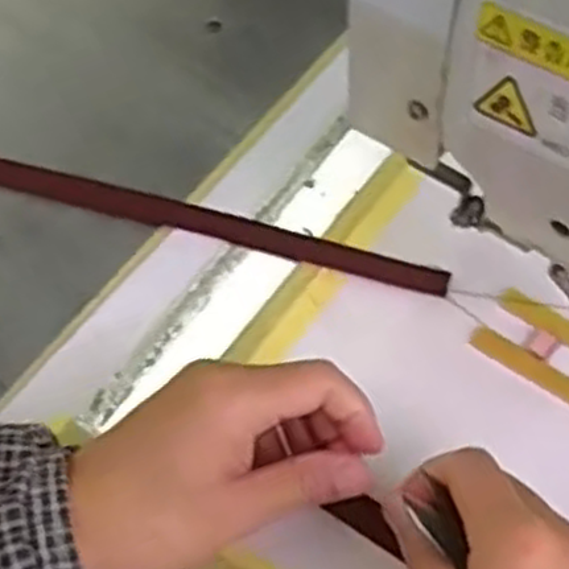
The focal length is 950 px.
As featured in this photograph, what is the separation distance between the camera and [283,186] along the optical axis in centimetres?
52.7

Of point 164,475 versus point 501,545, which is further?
point 164,475

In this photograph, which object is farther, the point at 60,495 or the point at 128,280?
the point at 128,280

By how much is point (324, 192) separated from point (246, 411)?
178 millimetres

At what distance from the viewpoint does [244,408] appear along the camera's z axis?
0.386 m

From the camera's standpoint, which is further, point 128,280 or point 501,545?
point 128,280

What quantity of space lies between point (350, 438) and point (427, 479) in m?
0.040

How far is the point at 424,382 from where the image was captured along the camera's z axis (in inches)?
18.12

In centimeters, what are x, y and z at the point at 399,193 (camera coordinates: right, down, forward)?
(6.4, -5.0, 52.0)

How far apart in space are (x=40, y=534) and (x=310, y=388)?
11.9 centimetres

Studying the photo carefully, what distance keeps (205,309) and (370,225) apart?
10.0cm

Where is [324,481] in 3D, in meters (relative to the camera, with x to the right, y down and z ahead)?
(0.017, 0.082, 0.396)

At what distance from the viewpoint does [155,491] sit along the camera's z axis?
1.235 ft

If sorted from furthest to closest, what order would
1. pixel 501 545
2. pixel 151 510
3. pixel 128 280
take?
pixel 128 280 → pixel 151 510 → pixel 501 545

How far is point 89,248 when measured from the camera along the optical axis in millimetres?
521

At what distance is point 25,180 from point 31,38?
11.6 cm

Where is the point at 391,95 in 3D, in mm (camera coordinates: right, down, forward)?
(41, -72, 360)

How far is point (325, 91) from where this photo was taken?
54.5cm

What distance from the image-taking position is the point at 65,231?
526 mm

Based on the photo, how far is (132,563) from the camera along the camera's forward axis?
38.1 cm

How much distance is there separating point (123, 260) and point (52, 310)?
1.78 inches

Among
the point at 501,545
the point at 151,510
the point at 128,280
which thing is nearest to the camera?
the point at 501,545

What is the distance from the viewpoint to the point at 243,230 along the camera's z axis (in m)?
0.508
